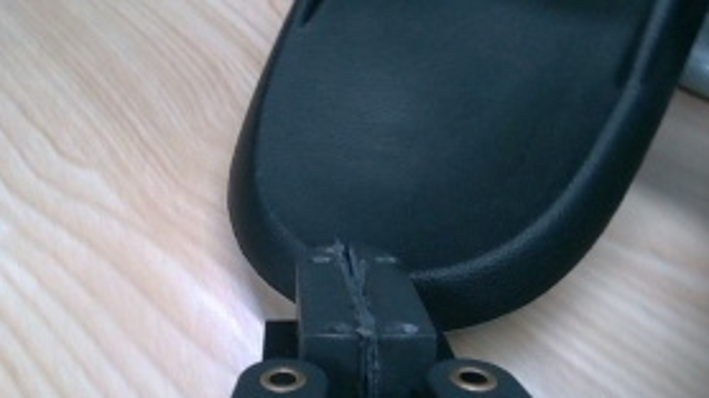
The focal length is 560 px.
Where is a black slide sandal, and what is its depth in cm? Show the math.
Position in the image: (470, 75)
Edge pixels: (241, 142), (649, 142)
Span in pixels = 649 - 241 = 408 px
True span ~ 8.2 cm
Distance from the camera = focal length * true span / span in pixels = 560 * 8.2 / 408 = 11.3 cm
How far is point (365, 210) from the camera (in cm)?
10.8
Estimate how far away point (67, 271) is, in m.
0.150
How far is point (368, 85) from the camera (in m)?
0.131
